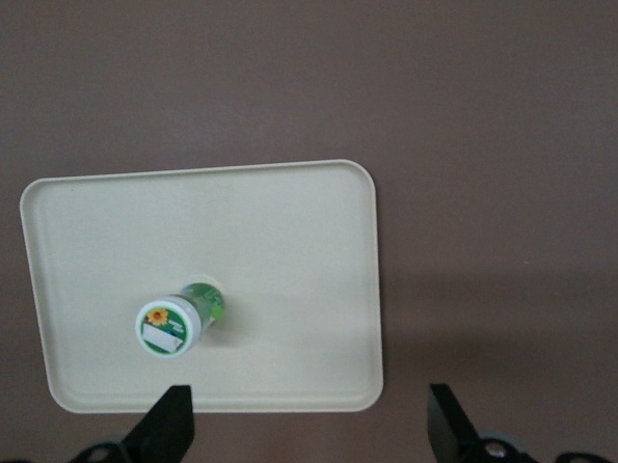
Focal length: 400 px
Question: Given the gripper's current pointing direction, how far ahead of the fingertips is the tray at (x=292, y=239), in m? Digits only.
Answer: 0.272

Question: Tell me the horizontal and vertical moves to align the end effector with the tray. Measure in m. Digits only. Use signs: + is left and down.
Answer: (+0.039, -0.030)

